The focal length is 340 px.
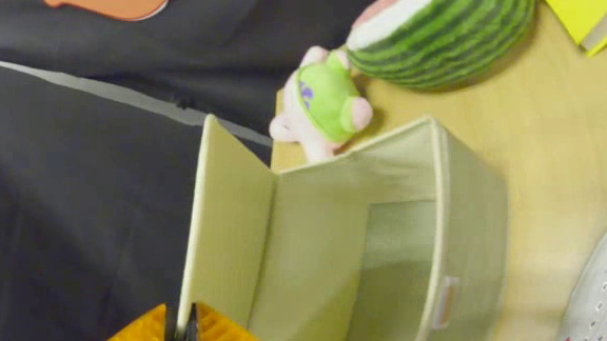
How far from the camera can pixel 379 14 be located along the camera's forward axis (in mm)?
360

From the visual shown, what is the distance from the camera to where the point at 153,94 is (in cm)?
91.1

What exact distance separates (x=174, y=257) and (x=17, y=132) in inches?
23.17

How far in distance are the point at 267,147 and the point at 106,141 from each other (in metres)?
0.47

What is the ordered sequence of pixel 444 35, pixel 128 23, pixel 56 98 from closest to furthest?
pixel 444 35, pixel 128 23, pixel 56 98

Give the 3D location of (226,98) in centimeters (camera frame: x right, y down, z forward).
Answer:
(-21.2, -23.5, 92.8)

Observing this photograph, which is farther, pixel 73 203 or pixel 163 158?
pixel 163 158

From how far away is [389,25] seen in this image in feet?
1.15

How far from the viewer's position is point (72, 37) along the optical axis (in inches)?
25.22

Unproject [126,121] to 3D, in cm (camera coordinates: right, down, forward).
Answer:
(-47.5, -15.8, 82.9)

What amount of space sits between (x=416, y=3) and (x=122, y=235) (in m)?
0.84

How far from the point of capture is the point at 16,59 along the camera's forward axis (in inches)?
26.12

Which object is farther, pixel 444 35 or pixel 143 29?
pixel 143 29

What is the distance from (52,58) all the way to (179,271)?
779 mm

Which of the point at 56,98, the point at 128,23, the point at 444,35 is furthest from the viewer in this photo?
the point at 56,98

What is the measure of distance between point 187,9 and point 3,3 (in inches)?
19.00

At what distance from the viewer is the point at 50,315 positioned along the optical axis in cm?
58.6

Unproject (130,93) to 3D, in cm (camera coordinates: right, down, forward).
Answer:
(-50.4, -27.2, 89.3)

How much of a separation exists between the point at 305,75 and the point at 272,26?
0.781 feet

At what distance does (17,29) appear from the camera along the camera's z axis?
1.885 ft

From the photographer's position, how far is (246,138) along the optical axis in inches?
40.46

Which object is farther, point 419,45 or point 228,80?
point 228,80

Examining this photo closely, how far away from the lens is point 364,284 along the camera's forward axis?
36.7 centimetres
